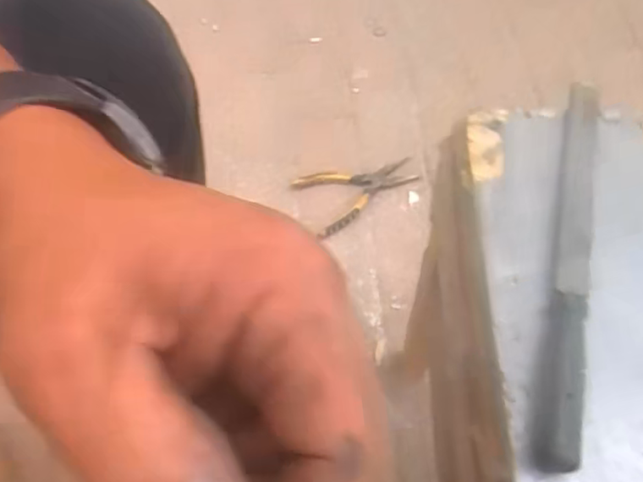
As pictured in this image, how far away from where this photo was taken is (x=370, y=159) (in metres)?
0.916

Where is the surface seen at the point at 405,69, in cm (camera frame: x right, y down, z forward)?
(14.2, -28.8, 98.7)

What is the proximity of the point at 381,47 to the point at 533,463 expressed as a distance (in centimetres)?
88.7

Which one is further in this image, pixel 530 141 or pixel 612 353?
pixel 530 141

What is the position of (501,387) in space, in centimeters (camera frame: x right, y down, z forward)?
(8.2, 6.7, 26.9)

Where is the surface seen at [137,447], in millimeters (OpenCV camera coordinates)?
(-36, 41, 115)

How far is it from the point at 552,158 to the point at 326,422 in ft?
0.841

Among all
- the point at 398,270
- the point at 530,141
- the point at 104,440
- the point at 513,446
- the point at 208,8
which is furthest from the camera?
the point at 208,8

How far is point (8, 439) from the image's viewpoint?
2.361ft

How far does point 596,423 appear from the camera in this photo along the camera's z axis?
0.257m

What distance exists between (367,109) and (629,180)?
26.79 inches

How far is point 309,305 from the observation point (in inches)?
5.15

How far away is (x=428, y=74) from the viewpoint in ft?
3.216

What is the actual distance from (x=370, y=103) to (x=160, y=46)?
62.2 cm

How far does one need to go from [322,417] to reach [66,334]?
0.056 metres

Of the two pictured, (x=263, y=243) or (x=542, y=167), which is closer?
(x=263, y=243)

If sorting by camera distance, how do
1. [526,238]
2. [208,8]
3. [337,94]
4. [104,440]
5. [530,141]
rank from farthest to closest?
[208,8], [337,94], [530,141], [526,238], [104,440]

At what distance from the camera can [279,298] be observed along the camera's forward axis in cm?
12.8

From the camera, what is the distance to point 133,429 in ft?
0.381

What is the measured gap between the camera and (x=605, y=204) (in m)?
0.313

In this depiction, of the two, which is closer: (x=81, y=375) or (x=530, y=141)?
(x=81, y=375)

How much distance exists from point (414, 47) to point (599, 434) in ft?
2.858

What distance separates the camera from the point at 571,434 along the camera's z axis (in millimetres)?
238
